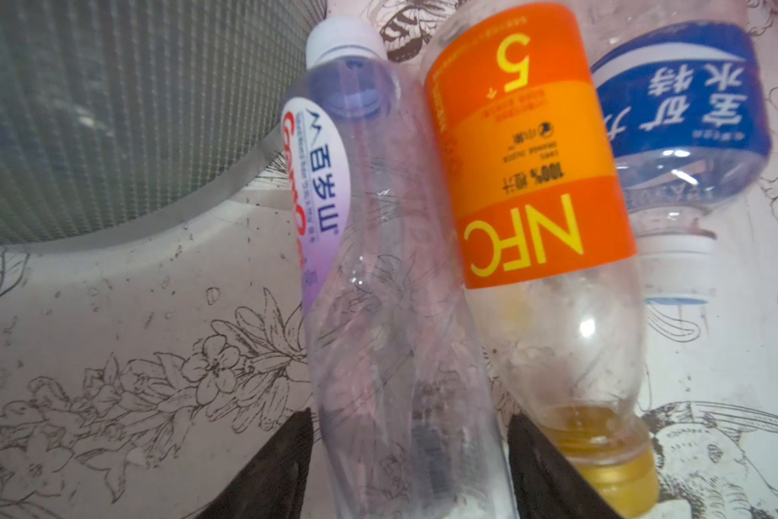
<question>Given the blue-labelled bottle at 677,92 and the white-and-purple label at 321,191, which one is closer to the end-effector's fingertips?</question>
<answer>white-and-purple label</answer>
<question>The blue-labelled bottle at 677,92 is fixed in place; which horizontal direction should the orange-labelled bottle at 530,184 be shifted to reach it?</question>
<answer>right</answer>
<question>Suppose the gripper extends 0.06 m forward. Do the fingertips end up short of the point level with the orange-labelled bottle at 530,184? Answer yes or no.</question>
<answer>no</answer>
